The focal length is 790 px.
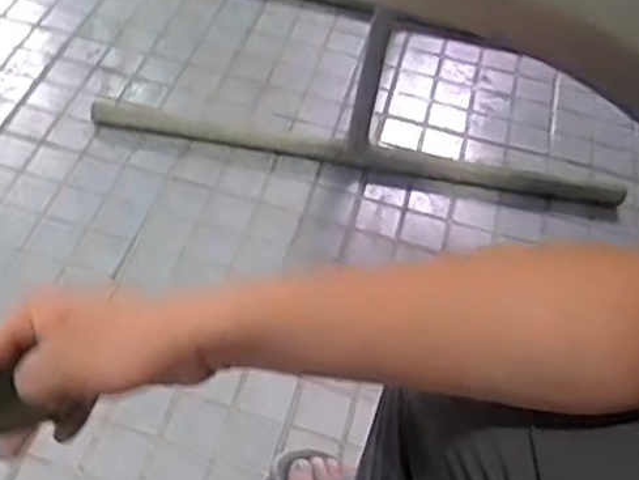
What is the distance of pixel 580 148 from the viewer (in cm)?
157.9

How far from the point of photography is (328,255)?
1.32 metres

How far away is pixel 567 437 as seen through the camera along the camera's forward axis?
459mm

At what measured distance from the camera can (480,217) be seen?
4.730ft

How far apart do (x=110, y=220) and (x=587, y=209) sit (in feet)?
2.79

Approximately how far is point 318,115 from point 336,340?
119.8 cm

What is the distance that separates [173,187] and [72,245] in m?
0.20

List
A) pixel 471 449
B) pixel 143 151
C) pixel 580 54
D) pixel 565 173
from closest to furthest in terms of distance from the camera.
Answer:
pixel 471 449 < pixel 580 54 < pixel 143 151 < pixel 565 173

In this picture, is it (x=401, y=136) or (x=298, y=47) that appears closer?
(x=401, y=136)

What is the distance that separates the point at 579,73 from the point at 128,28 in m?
1.27

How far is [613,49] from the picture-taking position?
1.908ft

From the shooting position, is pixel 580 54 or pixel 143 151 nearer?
pixel 580 54

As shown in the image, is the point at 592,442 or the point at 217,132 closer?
the point at 592,442

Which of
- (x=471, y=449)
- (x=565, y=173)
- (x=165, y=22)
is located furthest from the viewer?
(x=165, y=22)

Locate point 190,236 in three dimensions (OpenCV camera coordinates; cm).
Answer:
(-21.2, -0.5, 127.6)

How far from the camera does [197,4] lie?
1.79m

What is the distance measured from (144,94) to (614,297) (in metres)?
1.25

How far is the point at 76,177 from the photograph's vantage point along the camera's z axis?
1.32 meters

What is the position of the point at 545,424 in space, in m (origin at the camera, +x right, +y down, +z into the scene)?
(0.128, 0.106, 0.461)

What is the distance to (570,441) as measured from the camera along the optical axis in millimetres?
458

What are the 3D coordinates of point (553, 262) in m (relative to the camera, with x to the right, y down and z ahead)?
(0.125, 0.013, 0.443)

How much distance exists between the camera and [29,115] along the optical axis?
4.726 feet

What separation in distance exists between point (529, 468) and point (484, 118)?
1331mm
